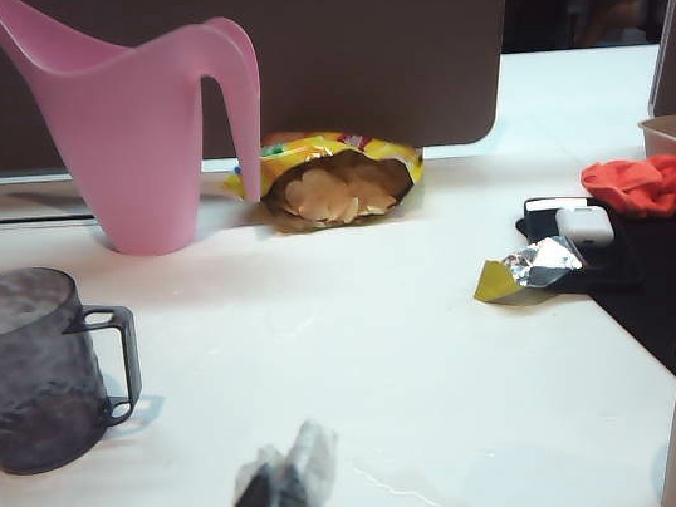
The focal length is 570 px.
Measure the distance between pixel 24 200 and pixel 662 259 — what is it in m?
0.716

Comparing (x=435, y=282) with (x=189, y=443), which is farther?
(x=435, y=282)

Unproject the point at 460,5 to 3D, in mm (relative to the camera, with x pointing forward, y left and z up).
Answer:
(663, -141, 286)

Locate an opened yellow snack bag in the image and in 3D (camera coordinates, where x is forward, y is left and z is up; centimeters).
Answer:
(332, 180), at (62.4, 0.6, 8.0)

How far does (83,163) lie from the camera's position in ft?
1.707

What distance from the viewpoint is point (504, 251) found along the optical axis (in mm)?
535

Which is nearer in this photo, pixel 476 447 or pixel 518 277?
pixel 476 447

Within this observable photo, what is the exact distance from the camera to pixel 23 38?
51.3 centimetres

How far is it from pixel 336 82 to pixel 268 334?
38.7 cm

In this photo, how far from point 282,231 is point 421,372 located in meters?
0.263

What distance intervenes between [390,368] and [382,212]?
0.245m

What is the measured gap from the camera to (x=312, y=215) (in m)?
0.616

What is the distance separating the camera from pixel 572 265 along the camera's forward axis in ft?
1.477

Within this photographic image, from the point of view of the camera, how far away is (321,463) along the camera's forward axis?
0.325 m

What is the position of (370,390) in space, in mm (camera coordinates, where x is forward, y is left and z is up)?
(376, -21, -91)

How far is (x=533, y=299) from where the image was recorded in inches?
18.19

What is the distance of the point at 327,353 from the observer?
0.414 m

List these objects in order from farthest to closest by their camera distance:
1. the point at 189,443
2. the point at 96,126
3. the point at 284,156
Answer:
the point at 284,156 → the point at 96,126 → the point at 189,443
